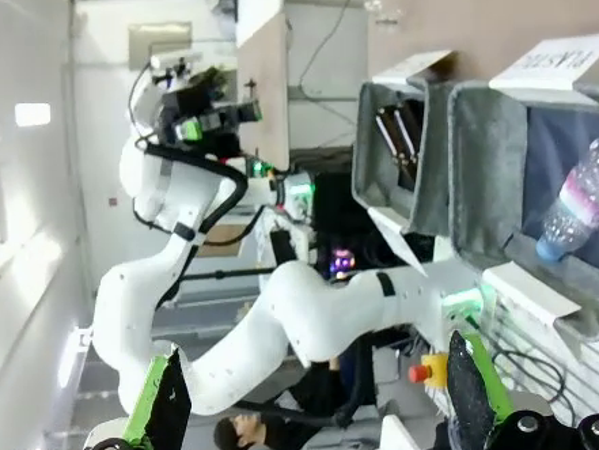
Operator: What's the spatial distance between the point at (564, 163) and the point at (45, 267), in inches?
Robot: roughly 157.8 inches
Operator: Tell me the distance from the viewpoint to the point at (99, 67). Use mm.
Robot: roughly 4898 millimeters
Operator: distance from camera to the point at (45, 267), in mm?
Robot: roughly 3701 millimeters
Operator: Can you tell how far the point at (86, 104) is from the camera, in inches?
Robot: roughly 195.5 inches
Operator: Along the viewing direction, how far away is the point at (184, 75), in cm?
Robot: roughly 73.4 centimeters
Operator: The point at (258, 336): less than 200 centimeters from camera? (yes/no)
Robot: yes
